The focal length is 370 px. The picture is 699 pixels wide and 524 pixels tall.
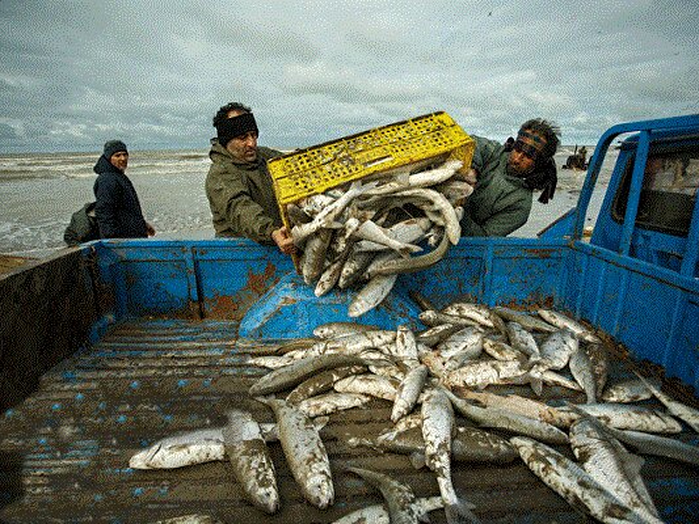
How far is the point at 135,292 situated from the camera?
158 inches

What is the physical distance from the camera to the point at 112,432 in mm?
2509

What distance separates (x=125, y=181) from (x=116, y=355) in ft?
10.7

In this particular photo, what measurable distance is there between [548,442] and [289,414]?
1.70 m

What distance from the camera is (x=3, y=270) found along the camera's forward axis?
551cm

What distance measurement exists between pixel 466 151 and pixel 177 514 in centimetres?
327

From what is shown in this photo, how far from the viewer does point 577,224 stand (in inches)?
160

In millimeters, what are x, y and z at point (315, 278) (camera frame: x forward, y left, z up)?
(3499, 317, -153)

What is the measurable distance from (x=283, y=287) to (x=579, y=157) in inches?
1391

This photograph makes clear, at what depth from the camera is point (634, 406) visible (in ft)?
8.33

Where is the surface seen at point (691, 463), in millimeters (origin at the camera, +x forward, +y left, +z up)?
(2083, -1983, -1165)

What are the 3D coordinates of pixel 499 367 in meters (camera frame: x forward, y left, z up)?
(2.99, -1.22, -0.86)

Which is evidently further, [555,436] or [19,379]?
[19,379]

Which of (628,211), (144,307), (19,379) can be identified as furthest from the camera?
(144,307)

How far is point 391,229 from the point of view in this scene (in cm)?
319

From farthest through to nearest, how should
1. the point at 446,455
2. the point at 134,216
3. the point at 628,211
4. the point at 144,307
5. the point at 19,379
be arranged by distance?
1. the point at 134,216
2. the point at 144,307
3. the point at 628,211
4. the point at 19,379
5. the point at 446,455

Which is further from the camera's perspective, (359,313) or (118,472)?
(359,313)

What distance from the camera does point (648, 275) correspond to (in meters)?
2.94

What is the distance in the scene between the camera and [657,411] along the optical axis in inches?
98.0

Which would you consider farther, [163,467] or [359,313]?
[359,313]

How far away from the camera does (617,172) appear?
384 cm

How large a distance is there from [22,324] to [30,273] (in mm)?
387

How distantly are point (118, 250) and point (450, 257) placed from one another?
347 centimetres
